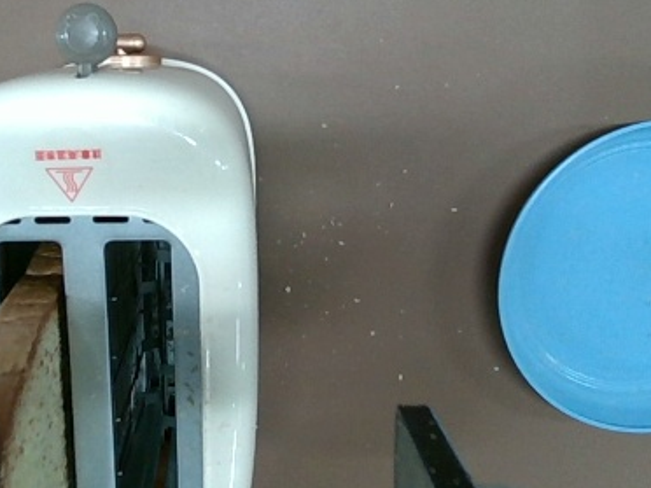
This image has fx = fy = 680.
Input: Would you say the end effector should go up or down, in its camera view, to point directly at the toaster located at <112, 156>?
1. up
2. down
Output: 1.
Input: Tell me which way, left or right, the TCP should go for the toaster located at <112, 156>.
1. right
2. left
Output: 2.
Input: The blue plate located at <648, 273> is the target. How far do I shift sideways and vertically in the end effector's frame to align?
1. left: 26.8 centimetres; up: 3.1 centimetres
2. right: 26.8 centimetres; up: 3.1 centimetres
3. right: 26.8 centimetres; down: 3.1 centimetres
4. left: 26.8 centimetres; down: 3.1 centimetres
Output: 3.
